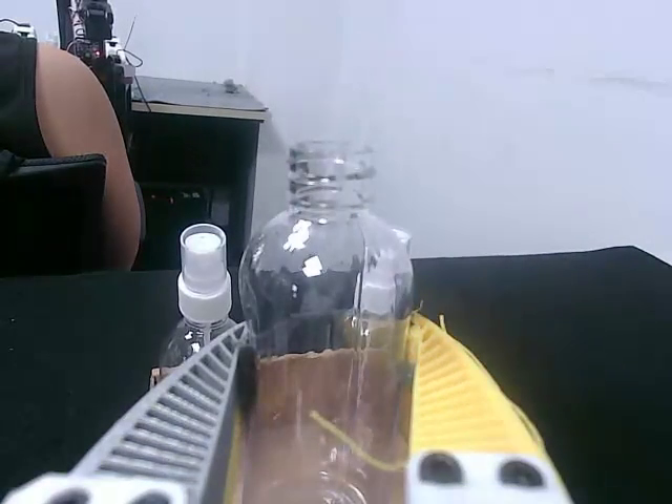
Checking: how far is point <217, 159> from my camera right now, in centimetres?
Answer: Depth: 184.9 centimetres.
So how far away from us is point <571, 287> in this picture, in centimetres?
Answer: I'd say 56.2 centimetres.
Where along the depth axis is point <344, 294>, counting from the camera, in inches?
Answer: 4.0 inches.
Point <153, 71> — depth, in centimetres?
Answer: Roughly 198.4 centimetres from the viewpoint.
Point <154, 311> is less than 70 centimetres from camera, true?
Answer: yes
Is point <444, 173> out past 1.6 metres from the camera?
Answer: no
